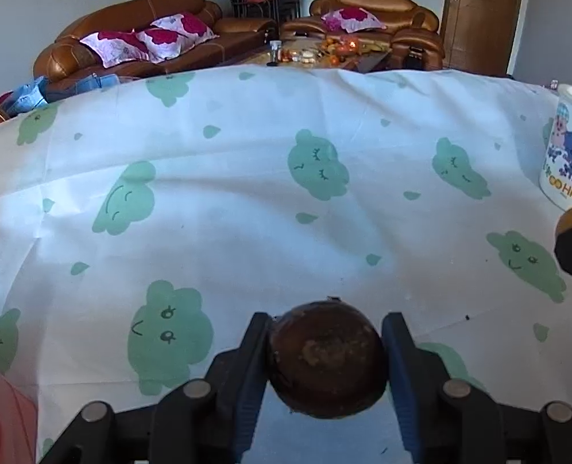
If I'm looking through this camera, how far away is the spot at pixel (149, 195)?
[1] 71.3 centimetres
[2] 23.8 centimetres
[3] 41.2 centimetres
2
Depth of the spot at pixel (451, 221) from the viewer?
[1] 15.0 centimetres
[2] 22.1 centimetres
2
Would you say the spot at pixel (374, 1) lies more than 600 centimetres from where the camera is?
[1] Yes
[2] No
2
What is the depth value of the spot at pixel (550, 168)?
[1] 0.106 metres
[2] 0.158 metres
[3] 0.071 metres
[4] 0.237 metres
4
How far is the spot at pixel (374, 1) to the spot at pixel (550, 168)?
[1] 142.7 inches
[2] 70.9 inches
1
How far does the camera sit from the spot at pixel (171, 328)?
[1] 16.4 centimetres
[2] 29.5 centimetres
1
